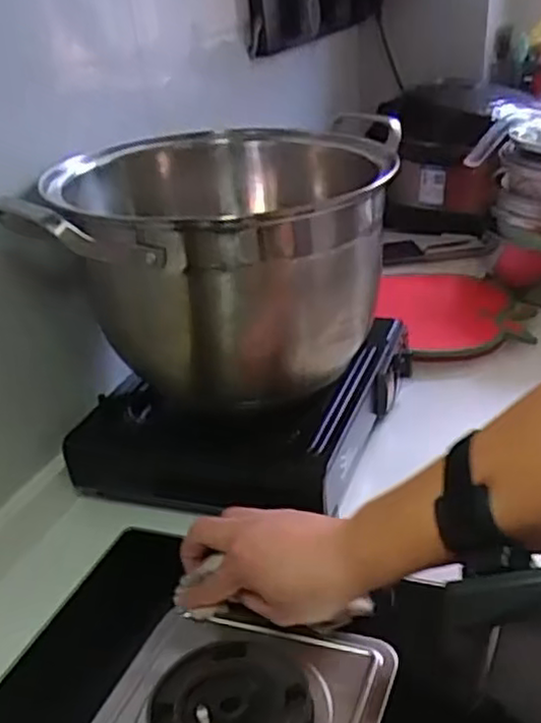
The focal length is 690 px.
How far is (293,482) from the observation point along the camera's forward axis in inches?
24.61

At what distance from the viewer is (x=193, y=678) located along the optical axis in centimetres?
45.8

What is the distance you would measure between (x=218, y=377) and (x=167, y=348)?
1.88 inches

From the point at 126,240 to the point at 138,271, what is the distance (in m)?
0.023

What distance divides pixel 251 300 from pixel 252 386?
0.084 meters

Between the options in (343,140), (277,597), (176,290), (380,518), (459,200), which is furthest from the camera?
(459,200)

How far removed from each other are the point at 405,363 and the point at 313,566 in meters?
0.385

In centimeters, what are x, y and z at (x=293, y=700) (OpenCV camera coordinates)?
(1.4, 23.1, 44.1)

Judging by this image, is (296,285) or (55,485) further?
(55,485)

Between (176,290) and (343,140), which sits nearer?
(176,290)

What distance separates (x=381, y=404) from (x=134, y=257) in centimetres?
34.1

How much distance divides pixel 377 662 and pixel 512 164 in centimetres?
80.8

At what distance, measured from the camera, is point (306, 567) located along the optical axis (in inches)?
18.32

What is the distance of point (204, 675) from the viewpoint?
459 millimetres

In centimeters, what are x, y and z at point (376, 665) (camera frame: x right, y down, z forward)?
(7.7, 22.4, 47.6)

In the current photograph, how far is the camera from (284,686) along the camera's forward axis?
1.464 feet

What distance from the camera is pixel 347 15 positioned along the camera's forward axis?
4.397 ft

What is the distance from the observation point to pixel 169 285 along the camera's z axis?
56.2 cm

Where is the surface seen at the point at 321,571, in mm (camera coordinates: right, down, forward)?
(35, 146, 464)

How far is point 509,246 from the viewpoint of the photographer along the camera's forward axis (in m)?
1.036

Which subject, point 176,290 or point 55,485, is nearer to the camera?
point 176,290

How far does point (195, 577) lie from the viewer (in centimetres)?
54.4

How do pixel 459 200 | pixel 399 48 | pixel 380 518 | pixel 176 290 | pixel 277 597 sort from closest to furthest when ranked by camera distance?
pixel 380 518
pixel 277 597
pixel 176 290
pixel 459 200
pixel 399 48
